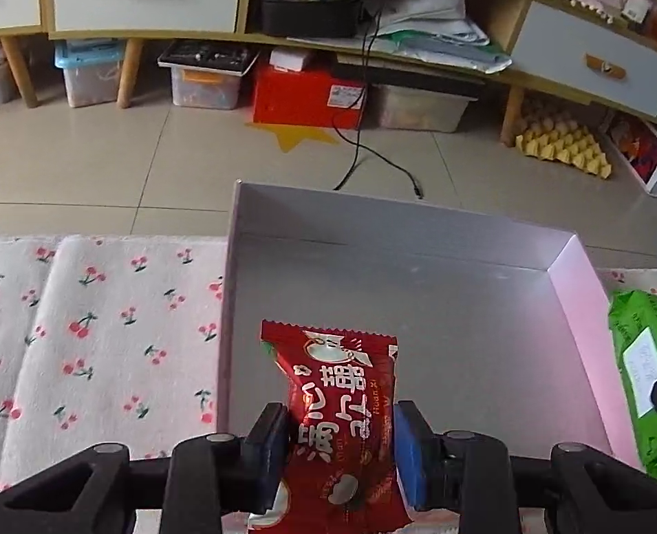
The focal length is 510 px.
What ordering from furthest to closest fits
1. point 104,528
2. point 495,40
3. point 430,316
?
point 495,40, point 430,316, point 104,528

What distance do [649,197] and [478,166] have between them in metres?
0.558

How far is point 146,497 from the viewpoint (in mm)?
88

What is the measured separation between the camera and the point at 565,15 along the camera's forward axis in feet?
2.863

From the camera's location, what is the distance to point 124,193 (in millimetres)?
837

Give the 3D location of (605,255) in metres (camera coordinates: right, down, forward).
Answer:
(0.587, -0.031, 0.976)

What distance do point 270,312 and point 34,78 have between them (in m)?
1.037

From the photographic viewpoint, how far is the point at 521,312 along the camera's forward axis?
34.6 centimetres

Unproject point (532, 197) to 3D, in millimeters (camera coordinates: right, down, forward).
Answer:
(441, -154, 1044)

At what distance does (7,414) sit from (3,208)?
70.3 cm

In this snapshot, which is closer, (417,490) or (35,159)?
(417,490)

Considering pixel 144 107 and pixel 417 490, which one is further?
pixel 144 107

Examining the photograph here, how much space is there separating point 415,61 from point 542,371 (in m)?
0.793

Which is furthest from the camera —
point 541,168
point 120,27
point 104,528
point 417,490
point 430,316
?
point 541,168

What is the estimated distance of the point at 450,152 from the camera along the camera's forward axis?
1.087m

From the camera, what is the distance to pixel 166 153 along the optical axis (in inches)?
36.24

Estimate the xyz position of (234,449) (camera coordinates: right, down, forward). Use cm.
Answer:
(-2.0, 3.8, 10.1)

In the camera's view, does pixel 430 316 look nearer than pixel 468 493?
No

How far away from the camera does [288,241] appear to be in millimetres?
337

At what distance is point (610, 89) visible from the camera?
100.7cm

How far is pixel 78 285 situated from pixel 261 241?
121mm

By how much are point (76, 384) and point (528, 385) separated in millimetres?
268

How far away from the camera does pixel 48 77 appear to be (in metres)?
0.995
